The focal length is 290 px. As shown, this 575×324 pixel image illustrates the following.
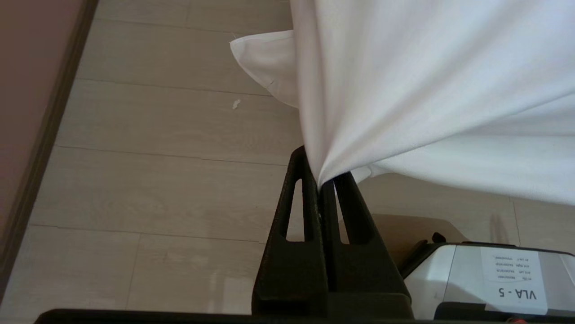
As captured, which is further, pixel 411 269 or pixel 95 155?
pixel 95 155

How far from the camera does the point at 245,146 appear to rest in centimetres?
74.6

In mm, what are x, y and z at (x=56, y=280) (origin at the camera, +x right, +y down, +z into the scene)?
(-548, 273, 687)

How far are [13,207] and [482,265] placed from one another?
3.181 feet

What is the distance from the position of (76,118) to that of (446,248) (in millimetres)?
891

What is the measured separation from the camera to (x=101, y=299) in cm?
68.0

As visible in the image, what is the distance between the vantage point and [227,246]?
71.7 cm

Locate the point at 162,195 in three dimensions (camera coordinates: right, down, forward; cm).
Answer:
(-31.2, 7.6, 72.9)

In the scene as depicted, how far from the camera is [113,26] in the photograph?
32.01 inches

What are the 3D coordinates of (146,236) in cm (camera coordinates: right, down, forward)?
(-34.6, 17.3, 71.2)

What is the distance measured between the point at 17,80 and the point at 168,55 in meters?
0.333

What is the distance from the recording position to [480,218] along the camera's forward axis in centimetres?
74.5

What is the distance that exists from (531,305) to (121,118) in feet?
3.091

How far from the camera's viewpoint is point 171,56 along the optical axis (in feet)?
2.641

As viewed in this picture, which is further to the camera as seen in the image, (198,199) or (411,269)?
(198,199)

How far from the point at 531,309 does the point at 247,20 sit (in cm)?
91.4

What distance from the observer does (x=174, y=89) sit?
77.8cm

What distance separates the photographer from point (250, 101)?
0.785 metres

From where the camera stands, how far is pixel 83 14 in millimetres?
794

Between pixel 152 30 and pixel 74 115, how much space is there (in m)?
0.313

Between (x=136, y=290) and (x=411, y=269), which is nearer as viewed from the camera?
(x=411, y=269)
